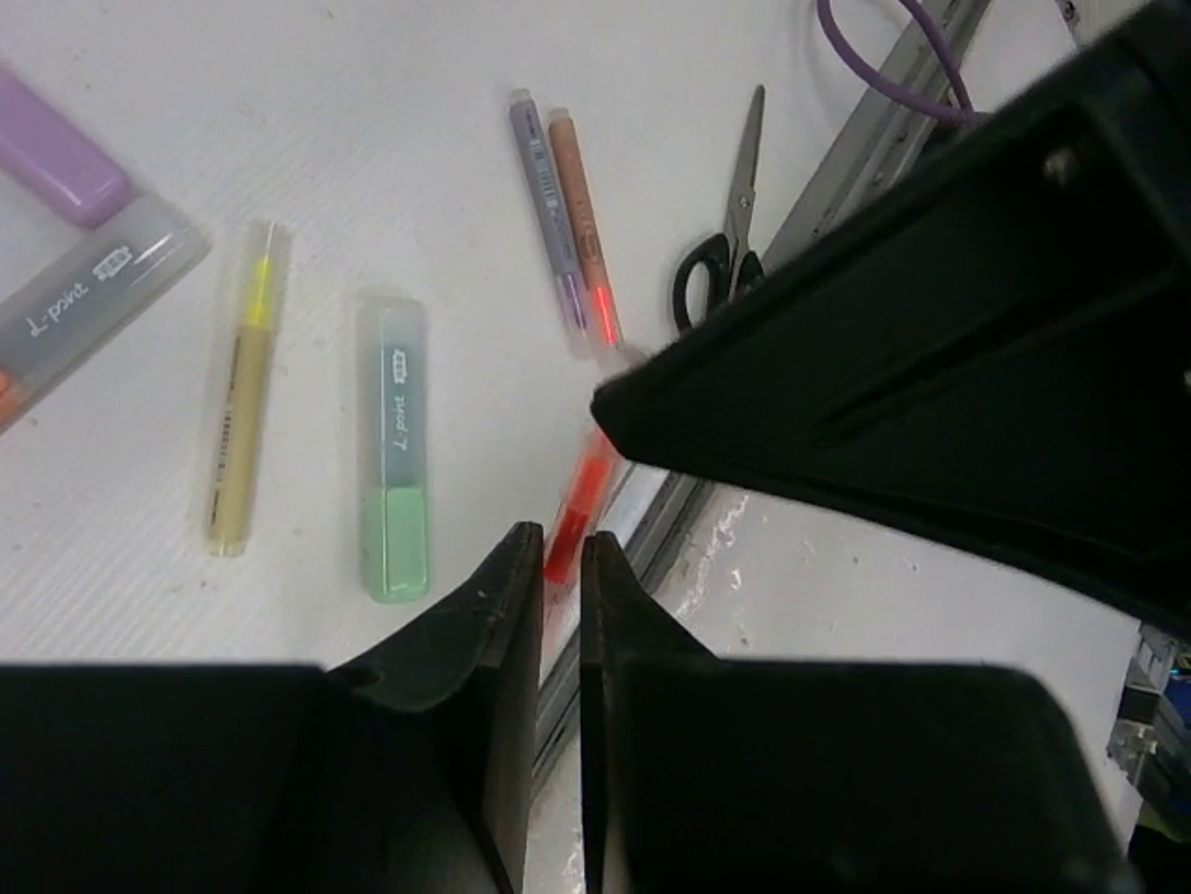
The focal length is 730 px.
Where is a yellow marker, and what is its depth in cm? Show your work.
Pixel: (267, 237)
Edge pixels: (223, 556), (271, 224)
Size in pixels = √((271 − 223)² + (556 − 224)²) = 335 px
Real size ≈ 11.9 cm
Depth = focal length × real size ÷ size in pixels = 730 × 11.9 ÷ 335 = 25.9 cm
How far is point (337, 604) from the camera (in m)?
0.28
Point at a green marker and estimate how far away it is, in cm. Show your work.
Pixel: (395, 539)
Edge pixels: (391, 296), (395, 600)
Size in pixels = √((395 − 391)² + (600 − 296)²) = 304 px
Real size ≈ 11.8 cm
Depth = focal length × real size ÷ size in pixels = 730 × 11.8 ÷ 304 = 28.3 cm
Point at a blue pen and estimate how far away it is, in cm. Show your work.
Pixel: (523, 112)
Edge pixels: (518, 90), (583, 333)
Size in pixels = √((583 − 518)² + (333 − 90)²) = 252 px
Real size ≈ 10.8 cm
Depth = focal length × real size ÷ size in pixels = 730 × 10.8 ÷ 252 = 31.3 cm
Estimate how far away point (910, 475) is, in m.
0.10
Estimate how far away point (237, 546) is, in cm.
25.3
